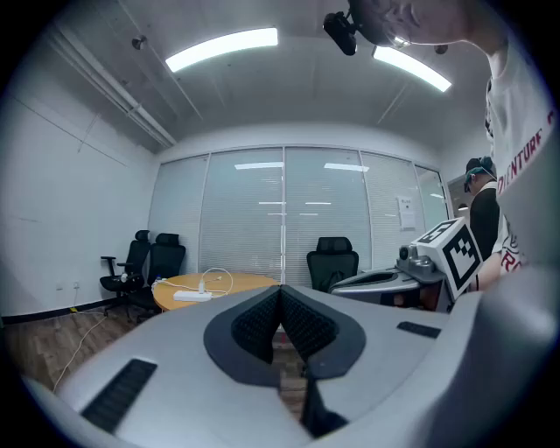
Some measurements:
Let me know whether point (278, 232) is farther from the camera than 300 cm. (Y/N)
N
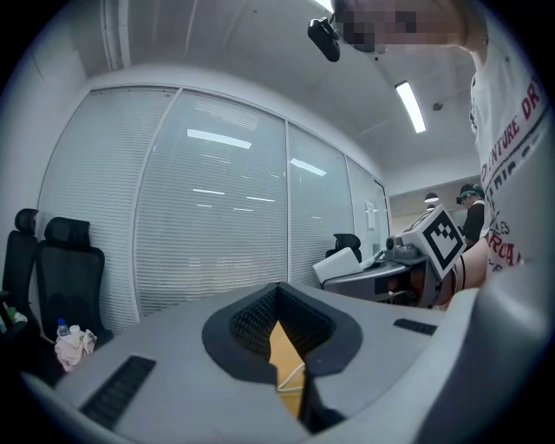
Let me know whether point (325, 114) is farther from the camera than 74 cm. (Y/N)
Y
